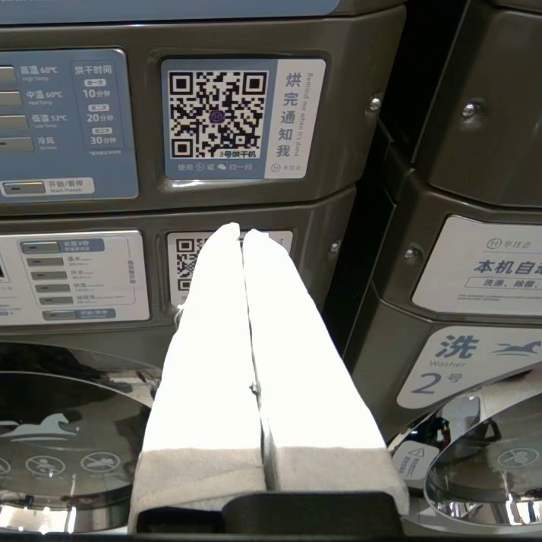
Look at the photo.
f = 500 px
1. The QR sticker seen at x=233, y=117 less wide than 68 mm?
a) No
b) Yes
a)
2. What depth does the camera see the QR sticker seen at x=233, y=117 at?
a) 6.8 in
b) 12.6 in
b)
